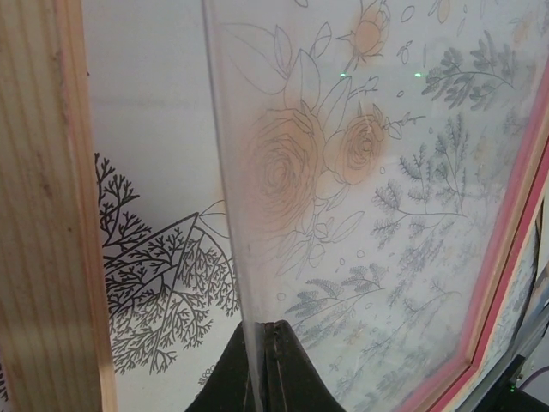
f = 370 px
The surface at (300, 306) has a depth from the camera of 14.4 centimetres.
In this photo, of the surface at (441, 390) and the surface at (201, 230), the one closer to the camera is the surface at (201, 230).
The surface at (452, 195) sits 21.2 centimetres from the camera.
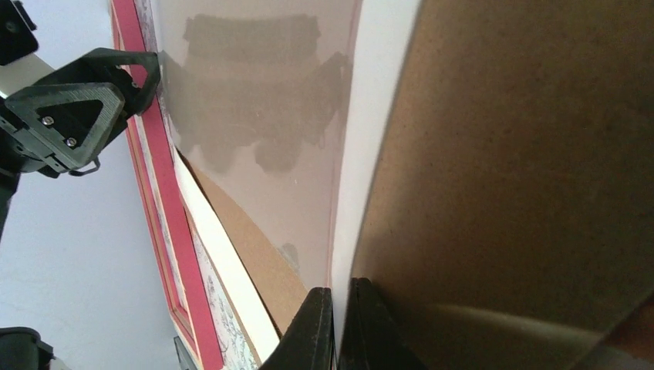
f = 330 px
The surface at (283, 45) has a depth from the camera of 11.0 centimetres.
In this photo, of the surface at (177, 250) and the surface at (442, 302), the one closer to the camera is the surface at (442, 302).
The surface at (630, 61) sits 4.2 centimetres from the camera.
